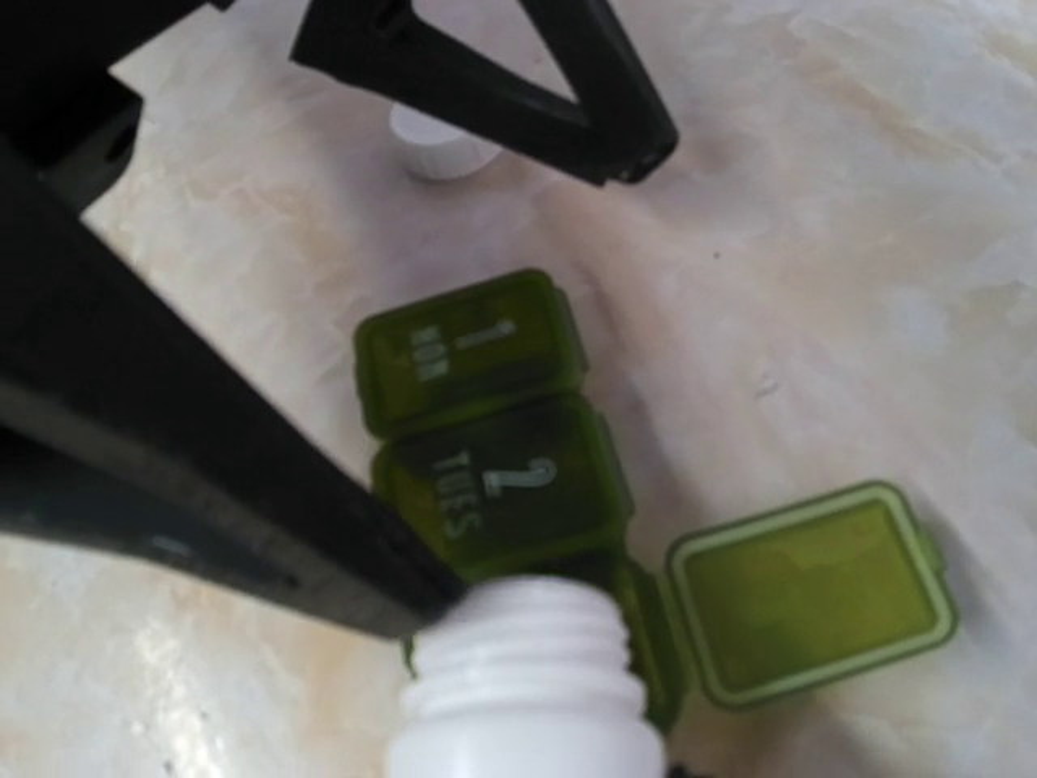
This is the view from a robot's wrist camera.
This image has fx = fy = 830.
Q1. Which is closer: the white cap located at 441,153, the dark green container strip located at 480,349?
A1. The dark green container strip

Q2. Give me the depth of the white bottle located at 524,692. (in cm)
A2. 8.4 centimeters

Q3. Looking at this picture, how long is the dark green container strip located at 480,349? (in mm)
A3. 41 millimeters

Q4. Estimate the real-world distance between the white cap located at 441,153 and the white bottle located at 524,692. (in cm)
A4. 15.1 centimeters

